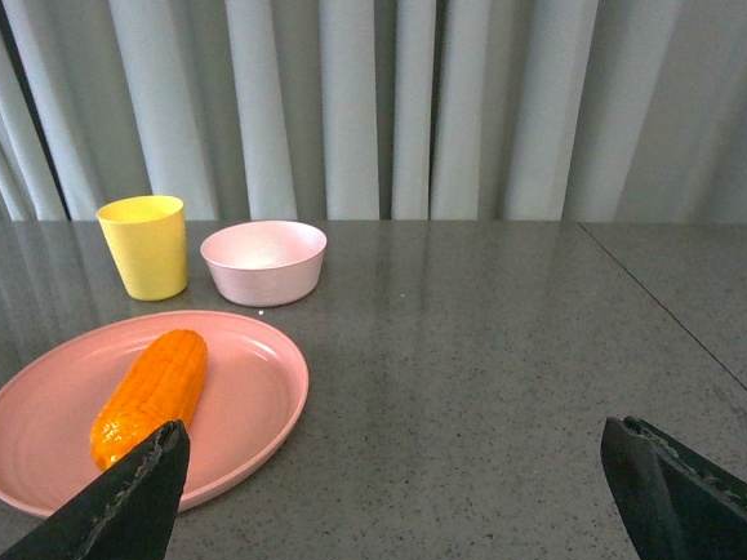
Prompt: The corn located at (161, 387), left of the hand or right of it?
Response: left

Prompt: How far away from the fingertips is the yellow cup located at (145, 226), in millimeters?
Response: 402 millimeters

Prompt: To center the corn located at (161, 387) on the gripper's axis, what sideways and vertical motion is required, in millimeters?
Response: left: 113 millimeters, down: 118 millimeters

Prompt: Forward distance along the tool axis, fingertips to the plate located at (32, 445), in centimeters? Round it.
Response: 16 centimeters

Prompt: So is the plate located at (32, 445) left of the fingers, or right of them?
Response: left

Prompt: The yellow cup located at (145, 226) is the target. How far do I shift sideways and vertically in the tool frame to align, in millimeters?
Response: left: 178 millimeters, down: 87 millimeters

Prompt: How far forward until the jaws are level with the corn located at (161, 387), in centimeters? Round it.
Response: 16 centimeters

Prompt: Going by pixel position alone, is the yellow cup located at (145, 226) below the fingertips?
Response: no

